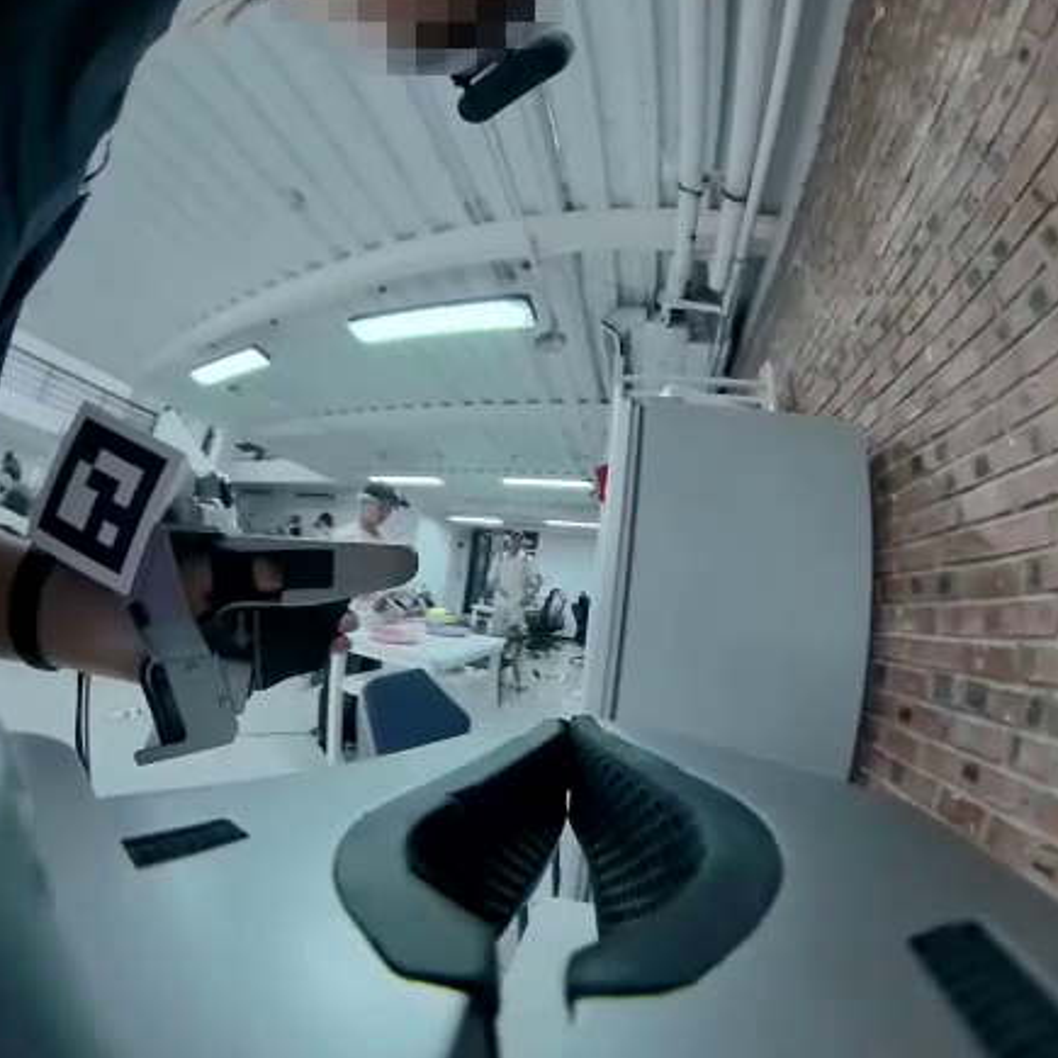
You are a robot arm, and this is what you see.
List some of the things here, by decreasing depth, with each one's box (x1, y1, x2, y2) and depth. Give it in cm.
1. ceiling light: [348, 299, 535, 345]; 188.5 cm
2. white table: [326, 630, 506, 766]; 146.5 cm
3. dark blue chair: [360, 669, 472, 756]; 83.5 cm

